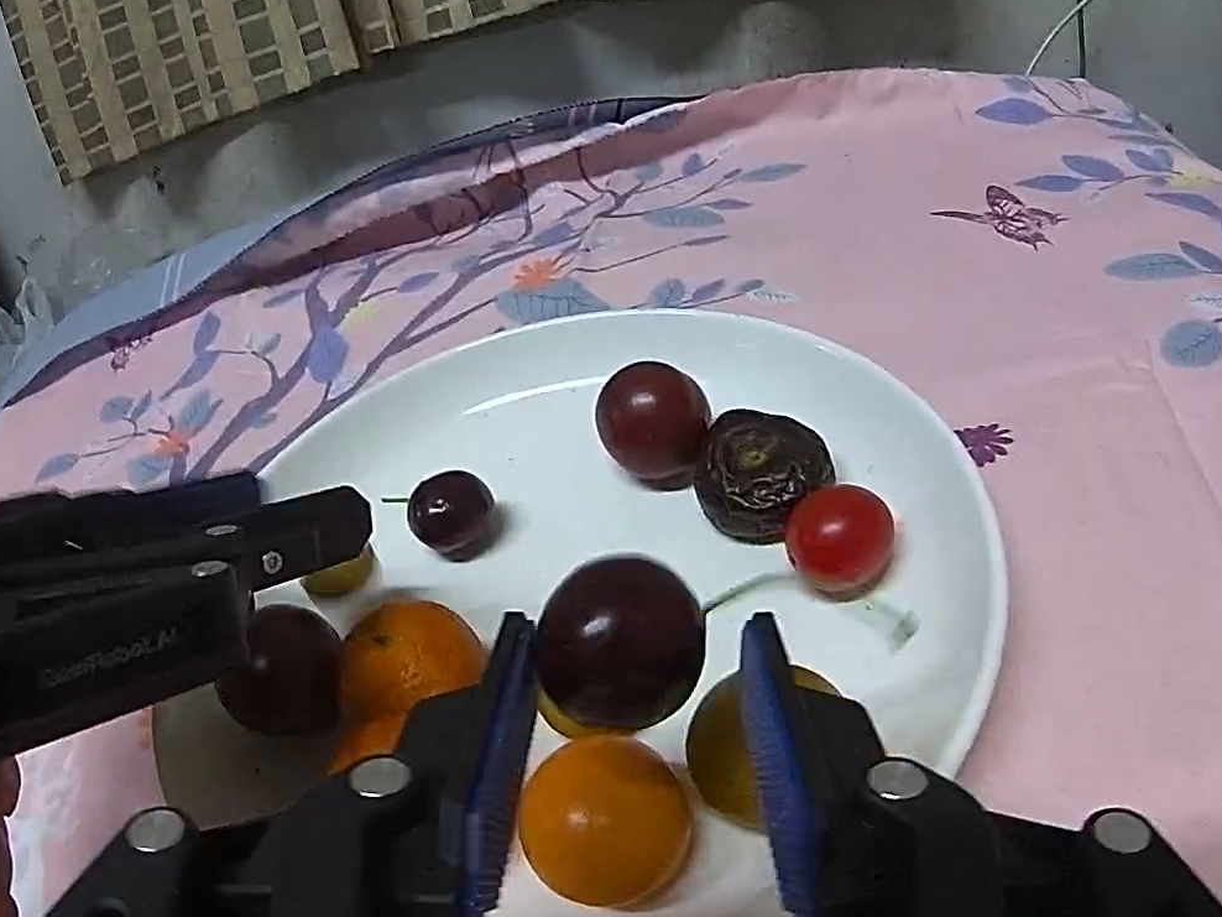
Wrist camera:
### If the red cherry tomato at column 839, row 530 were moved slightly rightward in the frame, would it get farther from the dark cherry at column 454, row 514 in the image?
yes

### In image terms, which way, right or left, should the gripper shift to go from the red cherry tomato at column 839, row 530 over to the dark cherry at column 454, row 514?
left

